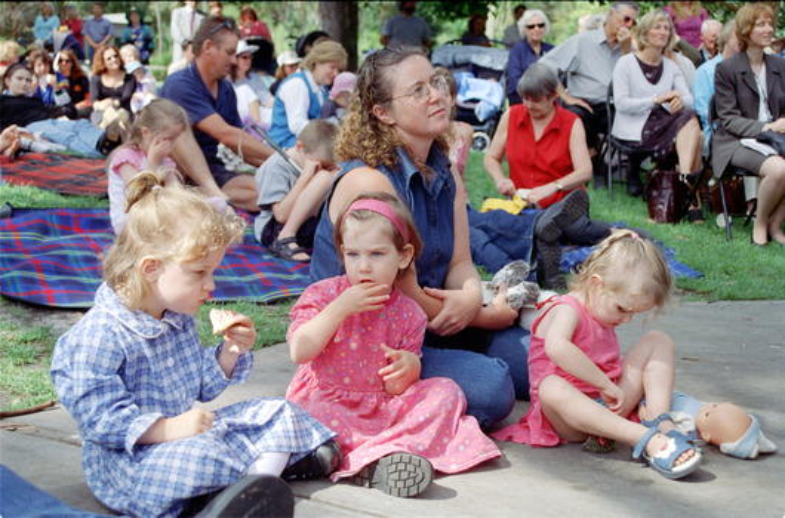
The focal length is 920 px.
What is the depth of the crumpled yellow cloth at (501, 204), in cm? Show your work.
Edge pixels: (482, 202), (527, 206)
Actual span ~ 31.6 cm
Span in pixels = sqrt((527 - 482)**2 + (206 - 202)**2) = 45 px
Distance from the camera = focal length * actual span / span in pixels = 920 * 31.6 / 45 = 646.0 cm
